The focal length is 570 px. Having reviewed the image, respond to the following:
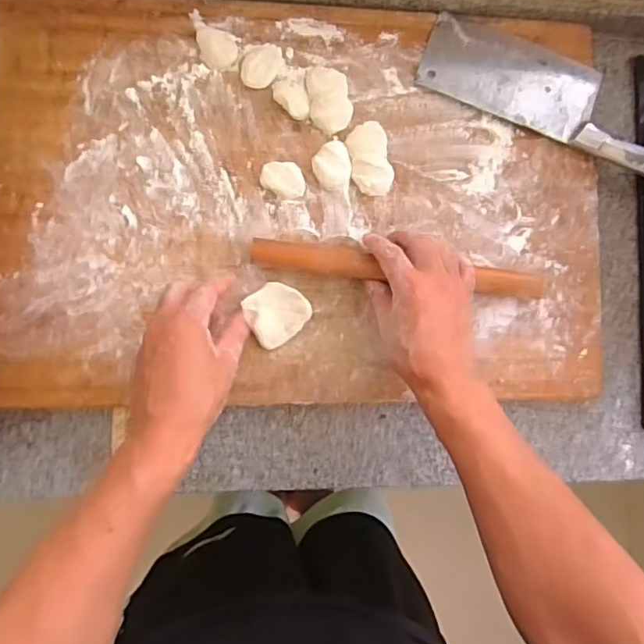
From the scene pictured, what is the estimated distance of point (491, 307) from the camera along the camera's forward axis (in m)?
0.561

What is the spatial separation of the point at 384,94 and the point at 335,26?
0.277 ft

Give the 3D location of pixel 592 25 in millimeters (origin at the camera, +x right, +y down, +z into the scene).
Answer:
(289, -317, 573)

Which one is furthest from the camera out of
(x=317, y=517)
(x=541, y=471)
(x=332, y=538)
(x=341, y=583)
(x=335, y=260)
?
(x=317, y=517)

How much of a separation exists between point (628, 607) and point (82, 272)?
49.2 centimetres

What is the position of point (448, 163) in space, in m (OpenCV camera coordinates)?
(0.128, -0.160, 0.555)

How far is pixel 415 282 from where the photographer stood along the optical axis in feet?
1.552

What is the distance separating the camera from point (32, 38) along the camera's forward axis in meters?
0.521

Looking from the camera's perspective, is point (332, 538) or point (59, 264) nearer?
point (59, 264)

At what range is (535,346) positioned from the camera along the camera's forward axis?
1.851 feet

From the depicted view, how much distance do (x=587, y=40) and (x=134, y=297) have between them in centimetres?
53.2

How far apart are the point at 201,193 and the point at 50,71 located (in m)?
0.180

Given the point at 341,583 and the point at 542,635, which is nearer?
the point at 542,635

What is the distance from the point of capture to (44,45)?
1.714ft

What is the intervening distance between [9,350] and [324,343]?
0.283m

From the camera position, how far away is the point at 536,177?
1.850ft

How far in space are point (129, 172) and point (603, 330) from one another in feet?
1.670

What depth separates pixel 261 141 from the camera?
54.0cm

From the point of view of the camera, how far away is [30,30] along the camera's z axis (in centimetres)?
52.3

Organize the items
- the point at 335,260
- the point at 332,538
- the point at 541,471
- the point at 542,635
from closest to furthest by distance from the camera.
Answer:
the point at 542,635 < the point at 541,471 < the point at 335,260 < the point at 332,538

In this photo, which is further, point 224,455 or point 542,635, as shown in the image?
point 224,455

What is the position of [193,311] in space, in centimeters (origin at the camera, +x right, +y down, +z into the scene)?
(-10.1, -0.9, 45.1)

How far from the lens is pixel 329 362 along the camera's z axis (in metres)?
0.546
